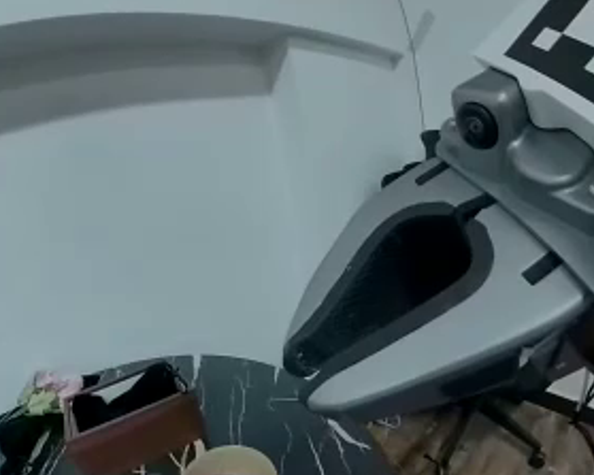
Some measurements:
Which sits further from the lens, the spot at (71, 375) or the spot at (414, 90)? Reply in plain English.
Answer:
As for the spot at (414, 90) and the spot at (71, 375), the farther away is the spot at (414, 90).
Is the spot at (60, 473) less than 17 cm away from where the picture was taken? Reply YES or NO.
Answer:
NO
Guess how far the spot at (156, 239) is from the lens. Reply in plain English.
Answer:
The distance between the lens and the spot at (156, 239) is 75.3 cm.
